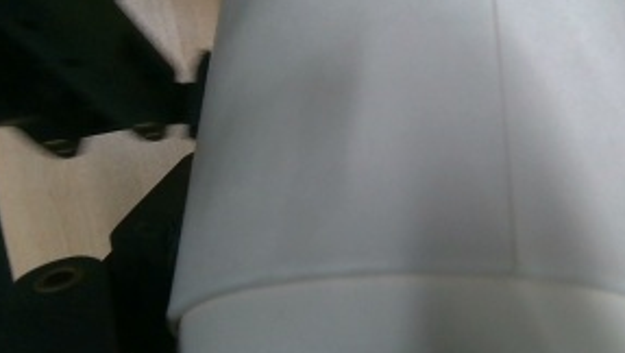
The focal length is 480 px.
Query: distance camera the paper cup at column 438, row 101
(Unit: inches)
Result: 2.3 inches
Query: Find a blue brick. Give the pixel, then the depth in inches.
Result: not in frame
